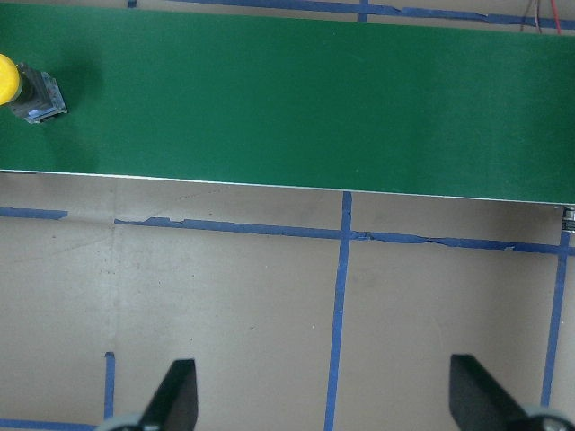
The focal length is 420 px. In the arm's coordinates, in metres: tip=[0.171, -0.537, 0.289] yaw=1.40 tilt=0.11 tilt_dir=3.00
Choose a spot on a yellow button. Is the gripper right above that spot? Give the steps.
Yellow button: pixel (9, 72)
Going straight down, the gripper lands at: (302, 269)
Gap right in the image ≈ -0.215 m
Gap up in the image ≈ 0.168 m
Image right, in the arm's axes = (cos(yaw), sin(yaw)) = (cos(1.40), sin(1.40)) = (0.170, 0.985)
Image up, in the arm's axes = (-sin(yaw), cos(yaw)) = (-0.985, 0.170)
Move = gap right * image right + gap up * image up = -0.215 * (0.170, 0.985) + 0.168 * (-0.985, 0.170) = (-0.202, -0.183) m
Goal = tip + move = (0.171, -0.537) + (-0.202, -0.183) = (-0.031, -0.720) m
Distance to move = sqrt((-0.202)^2 + (-0.183)^2) = 0.273 m
Lined up (within 0.02 m)? 0.273 >= 0.02, so no
